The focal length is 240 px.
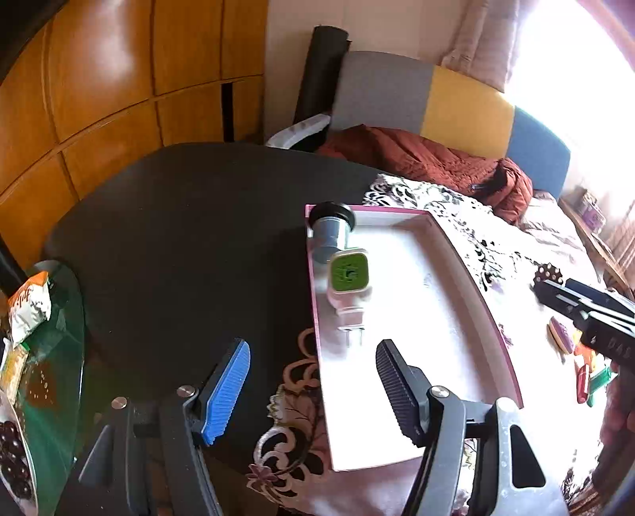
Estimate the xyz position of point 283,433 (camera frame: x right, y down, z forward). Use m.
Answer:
(-0.022, 0.121, 0.162)

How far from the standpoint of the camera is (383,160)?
0.650 m

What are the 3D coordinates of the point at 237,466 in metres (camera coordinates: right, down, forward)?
(-0.059, 0.152, 0.146)

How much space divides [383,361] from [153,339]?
0.222 m

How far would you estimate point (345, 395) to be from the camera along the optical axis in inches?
7.23

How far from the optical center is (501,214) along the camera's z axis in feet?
1.833

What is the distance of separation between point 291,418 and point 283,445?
24mm

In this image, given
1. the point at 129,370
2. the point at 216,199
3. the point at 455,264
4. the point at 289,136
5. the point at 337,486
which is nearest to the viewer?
the point at 337,486

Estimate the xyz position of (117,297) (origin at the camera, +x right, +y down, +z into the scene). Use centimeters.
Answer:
(-24.3, 2.5, 23.4)

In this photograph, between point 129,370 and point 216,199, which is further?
point 216,199

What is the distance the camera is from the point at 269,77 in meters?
1.043

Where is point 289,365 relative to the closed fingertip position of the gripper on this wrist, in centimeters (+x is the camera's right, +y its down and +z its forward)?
(-2.0, 4.2, 7.2)

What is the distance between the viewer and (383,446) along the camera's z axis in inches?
6.06

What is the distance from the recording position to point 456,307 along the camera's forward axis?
24.7 centimetres

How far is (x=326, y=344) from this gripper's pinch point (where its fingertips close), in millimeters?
89

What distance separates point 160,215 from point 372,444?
422 millimetres

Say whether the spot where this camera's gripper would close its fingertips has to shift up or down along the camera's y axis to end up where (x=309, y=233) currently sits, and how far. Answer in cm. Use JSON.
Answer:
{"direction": "up", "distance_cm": 8.3}

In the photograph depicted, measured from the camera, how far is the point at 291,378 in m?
0.193

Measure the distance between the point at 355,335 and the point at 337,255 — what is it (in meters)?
0.077

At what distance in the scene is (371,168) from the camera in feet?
1.584

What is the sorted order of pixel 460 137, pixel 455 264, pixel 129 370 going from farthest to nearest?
pixel 460 137 → pixel 455 264 → pixel 129 370

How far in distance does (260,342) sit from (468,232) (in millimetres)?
378

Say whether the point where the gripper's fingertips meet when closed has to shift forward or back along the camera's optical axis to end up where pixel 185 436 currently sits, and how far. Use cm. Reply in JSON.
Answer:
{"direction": "back", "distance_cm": 7.9}

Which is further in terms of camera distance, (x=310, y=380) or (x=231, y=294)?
(x=231, y=294)

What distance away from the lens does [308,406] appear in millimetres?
178

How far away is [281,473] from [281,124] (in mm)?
1536
